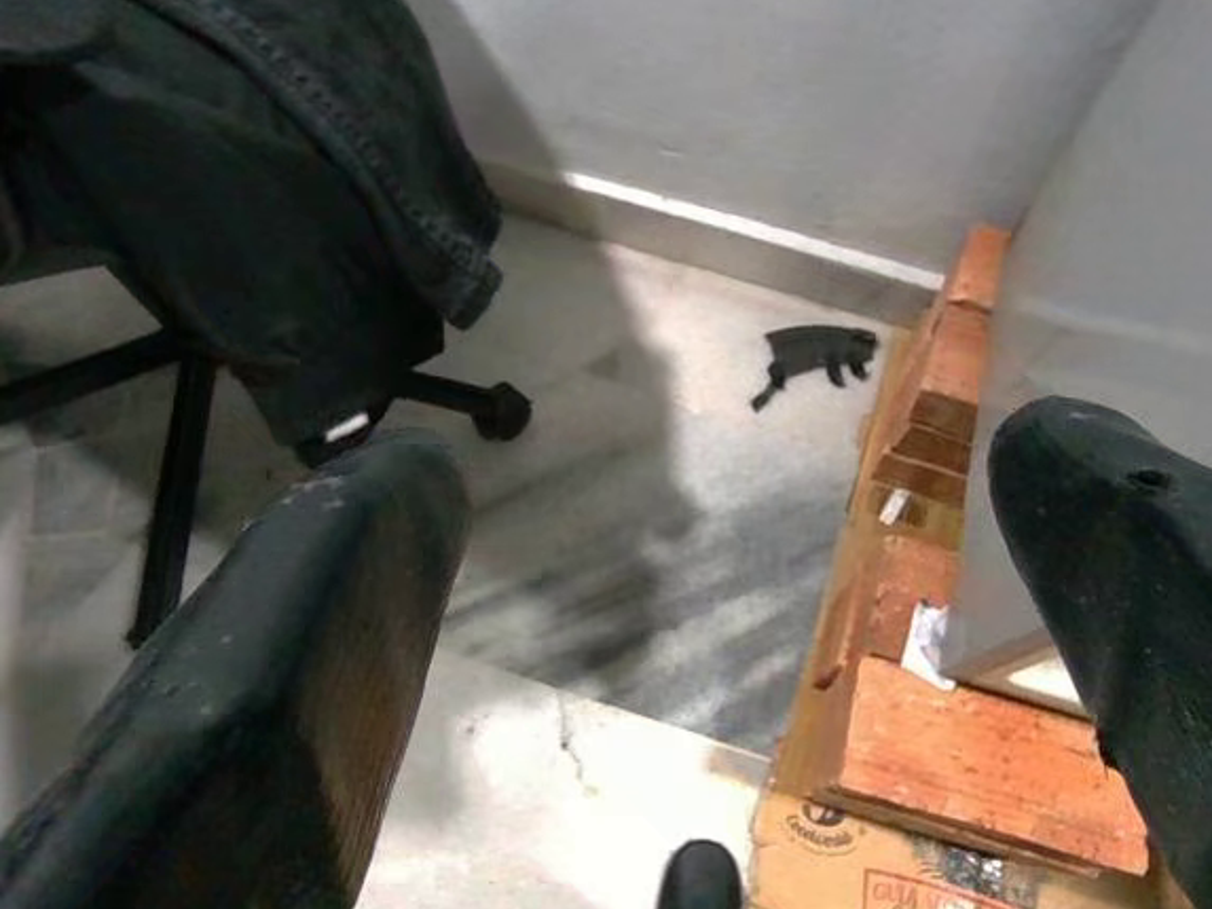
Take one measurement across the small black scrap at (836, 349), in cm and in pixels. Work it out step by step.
Actual span ~ 12.1 cm
Opposite edges: (769, 370), (876, 338)
Apparent span = sqrt((876 - 769)**2 + (370 - 338)**2) = 112 px
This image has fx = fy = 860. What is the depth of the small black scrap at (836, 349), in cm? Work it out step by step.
Depth = focal length * actual span / apparent span = 860 * 12.1 / 112 = 92.9 cm
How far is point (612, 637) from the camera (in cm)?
78.5
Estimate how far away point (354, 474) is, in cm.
7.9
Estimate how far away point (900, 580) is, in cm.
62.4
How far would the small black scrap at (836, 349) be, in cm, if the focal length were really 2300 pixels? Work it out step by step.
Depth = focal length * actual span / apparent span = 2300 * 12.1 / 112 = 248.5 cm
